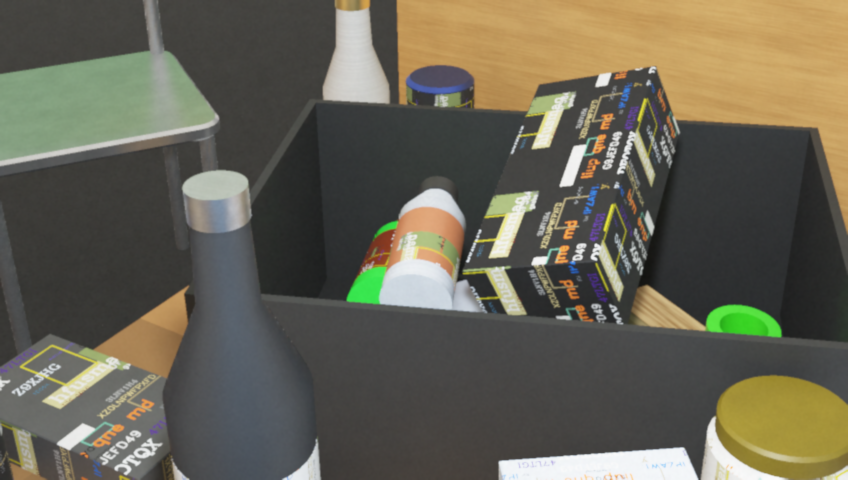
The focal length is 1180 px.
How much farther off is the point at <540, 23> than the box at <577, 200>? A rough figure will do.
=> Around 40 cm
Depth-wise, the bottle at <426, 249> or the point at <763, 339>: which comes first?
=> The point at <763, 339>
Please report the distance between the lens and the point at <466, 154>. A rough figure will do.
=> Around 96 cm
